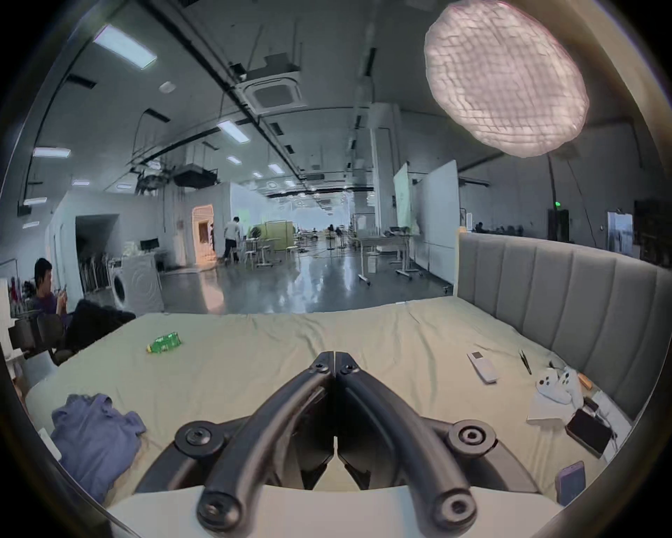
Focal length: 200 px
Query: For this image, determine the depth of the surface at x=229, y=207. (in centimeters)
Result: Roughly 631.3 centimeters.
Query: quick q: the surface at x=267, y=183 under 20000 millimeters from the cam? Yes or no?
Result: Yes
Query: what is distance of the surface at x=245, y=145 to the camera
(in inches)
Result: I'd say 223.4 inches.
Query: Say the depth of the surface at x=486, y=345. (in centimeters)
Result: It's 51.5 centimeters away.
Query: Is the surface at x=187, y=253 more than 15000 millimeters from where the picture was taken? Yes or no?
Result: No
